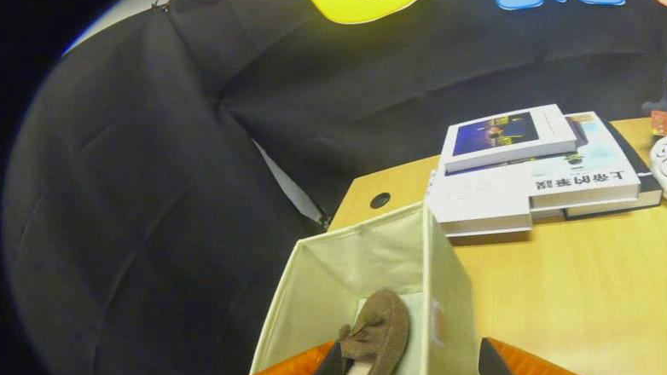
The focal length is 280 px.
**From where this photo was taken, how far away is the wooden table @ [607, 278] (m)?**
0.197

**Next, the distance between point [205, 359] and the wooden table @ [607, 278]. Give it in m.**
0.967

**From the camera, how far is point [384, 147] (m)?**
0.827

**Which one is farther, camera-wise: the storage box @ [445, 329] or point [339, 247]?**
point [339, 247]

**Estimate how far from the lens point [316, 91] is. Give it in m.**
0.798

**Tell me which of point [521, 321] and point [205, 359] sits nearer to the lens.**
point [521, 321]

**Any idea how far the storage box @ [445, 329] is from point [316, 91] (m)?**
0.780

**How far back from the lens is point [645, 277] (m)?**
0.154

